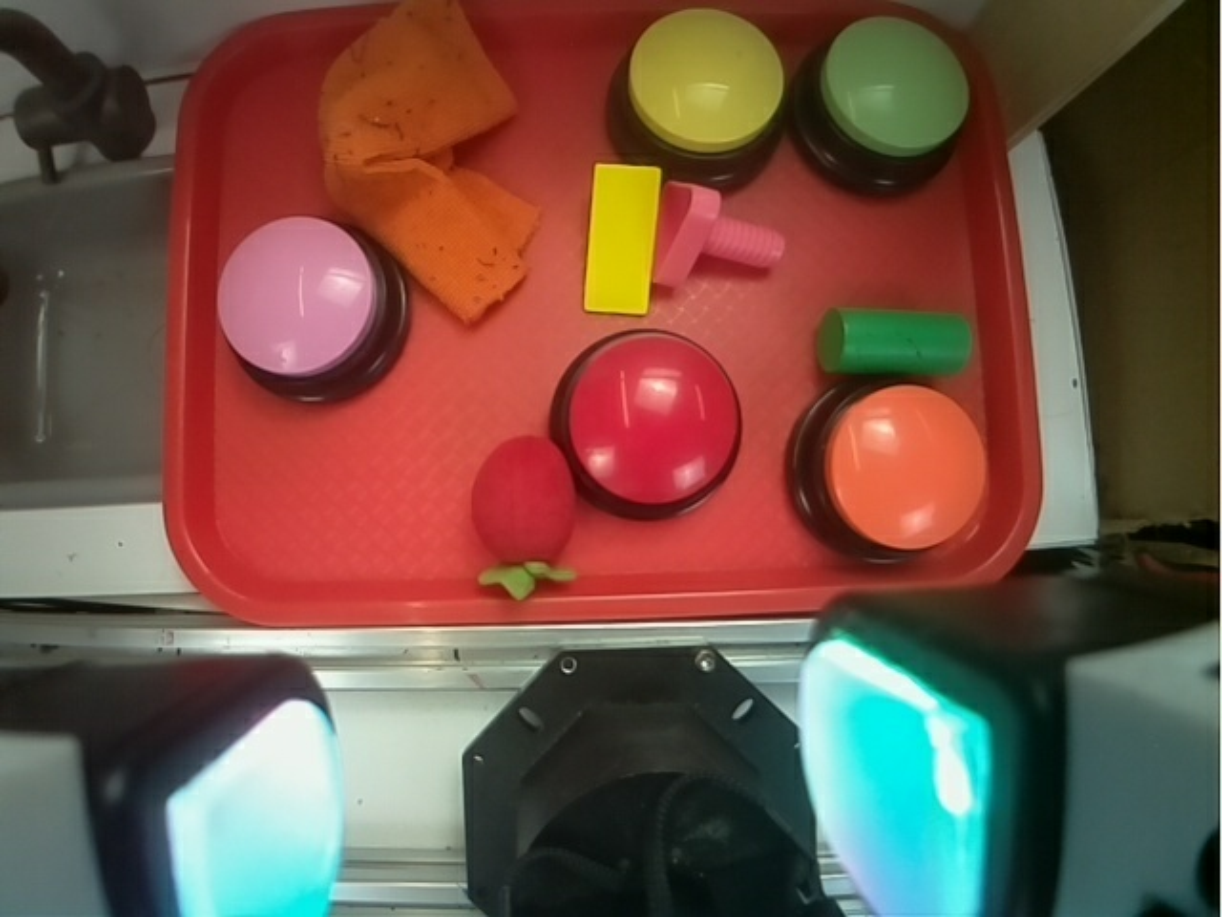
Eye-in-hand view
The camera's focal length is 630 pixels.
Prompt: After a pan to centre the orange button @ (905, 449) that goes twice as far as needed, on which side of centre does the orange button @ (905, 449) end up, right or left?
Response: Left.

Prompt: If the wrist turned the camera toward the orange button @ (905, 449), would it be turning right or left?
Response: Right.

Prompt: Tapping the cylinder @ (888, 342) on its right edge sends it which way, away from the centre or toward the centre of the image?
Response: Toward the centre.

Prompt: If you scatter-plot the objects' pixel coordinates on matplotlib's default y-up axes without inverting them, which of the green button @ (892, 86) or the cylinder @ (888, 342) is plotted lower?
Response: The green button.

